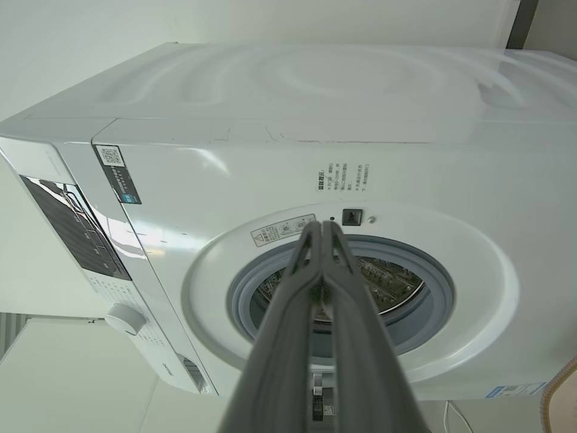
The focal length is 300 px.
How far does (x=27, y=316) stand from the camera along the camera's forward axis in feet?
4.953

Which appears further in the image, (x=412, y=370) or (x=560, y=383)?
(x=412, y=370)

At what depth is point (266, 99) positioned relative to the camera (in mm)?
350

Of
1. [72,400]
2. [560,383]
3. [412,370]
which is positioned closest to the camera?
[560,383]

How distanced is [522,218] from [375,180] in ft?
0.557

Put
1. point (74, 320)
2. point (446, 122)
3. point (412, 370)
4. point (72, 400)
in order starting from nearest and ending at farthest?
point (446, 122)
point (412, 370)
point (72, 400)
point (74, 320)

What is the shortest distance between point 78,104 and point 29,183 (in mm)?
100

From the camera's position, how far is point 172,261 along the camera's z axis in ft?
1.242

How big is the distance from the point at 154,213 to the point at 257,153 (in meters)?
0.139

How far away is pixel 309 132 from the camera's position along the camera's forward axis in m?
0.276

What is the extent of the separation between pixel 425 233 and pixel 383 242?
51mm

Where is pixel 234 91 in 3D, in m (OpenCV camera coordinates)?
(-0.067, -0.154, 0.373)

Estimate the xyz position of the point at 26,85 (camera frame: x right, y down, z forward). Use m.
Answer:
(-0.717, -0.358, 0.849)

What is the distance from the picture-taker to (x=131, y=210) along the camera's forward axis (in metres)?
0.332

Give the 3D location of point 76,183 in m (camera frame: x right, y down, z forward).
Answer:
(-0.213, -0.034, 0.318)

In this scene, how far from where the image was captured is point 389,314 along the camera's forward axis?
0.578 meters

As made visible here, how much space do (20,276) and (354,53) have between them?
5.141 feet

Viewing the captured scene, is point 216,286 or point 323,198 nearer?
point 323,198

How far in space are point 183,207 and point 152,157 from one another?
0.060 metres

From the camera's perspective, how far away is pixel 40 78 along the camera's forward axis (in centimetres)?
83.2

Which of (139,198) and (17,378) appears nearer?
(139,198)

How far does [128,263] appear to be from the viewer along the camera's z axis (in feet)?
1.290

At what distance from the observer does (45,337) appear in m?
1.429
